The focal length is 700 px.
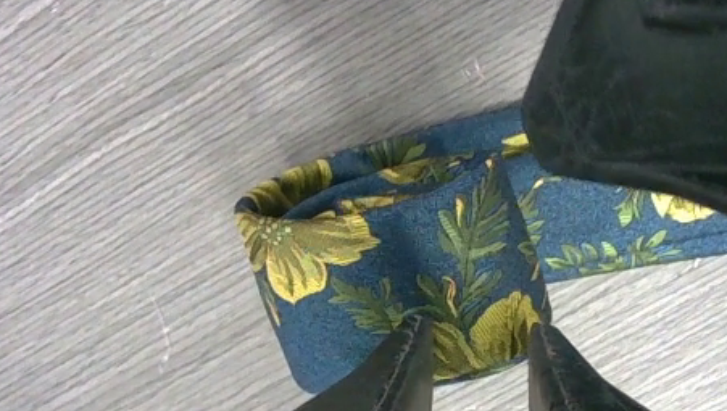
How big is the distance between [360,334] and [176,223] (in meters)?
0.08

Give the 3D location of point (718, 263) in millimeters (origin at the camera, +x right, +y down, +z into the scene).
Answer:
(103, 17, 188)

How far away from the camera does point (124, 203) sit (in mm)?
202

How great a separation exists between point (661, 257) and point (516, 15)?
76 millimetres

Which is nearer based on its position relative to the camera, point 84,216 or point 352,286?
point 352,286

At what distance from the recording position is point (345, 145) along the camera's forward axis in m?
0.19

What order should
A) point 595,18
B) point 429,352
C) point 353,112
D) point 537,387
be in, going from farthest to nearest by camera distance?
1. point 353,112
2. point 429,352
3. point 537,387
4. point 595,18

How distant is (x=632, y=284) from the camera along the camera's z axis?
0.632 ft

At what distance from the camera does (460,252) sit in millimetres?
139

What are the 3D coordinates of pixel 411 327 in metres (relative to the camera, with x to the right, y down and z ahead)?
(0.010, 0.024, 0.135)

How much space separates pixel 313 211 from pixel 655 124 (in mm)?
89

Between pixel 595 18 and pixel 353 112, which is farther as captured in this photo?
pixel 353 112

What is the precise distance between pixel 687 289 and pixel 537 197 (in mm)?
58

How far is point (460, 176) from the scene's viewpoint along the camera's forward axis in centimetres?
13.9

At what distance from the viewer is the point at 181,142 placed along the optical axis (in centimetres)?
19.6

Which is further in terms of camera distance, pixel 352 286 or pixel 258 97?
pixel 258 97

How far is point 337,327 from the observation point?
0.492ft

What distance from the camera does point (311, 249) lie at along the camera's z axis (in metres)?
0.14

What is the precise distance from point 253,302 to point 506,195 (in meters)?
0.09

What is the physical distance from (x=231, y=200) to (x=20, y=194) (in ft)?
0.18

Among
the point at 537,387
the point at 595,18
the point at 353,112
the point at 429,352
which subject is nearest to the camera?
the point at 595,18

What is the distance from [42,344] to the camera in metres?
0.21

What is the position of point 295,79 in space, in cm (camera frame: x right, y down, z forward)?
(-1.6, -3.2, 18.8)
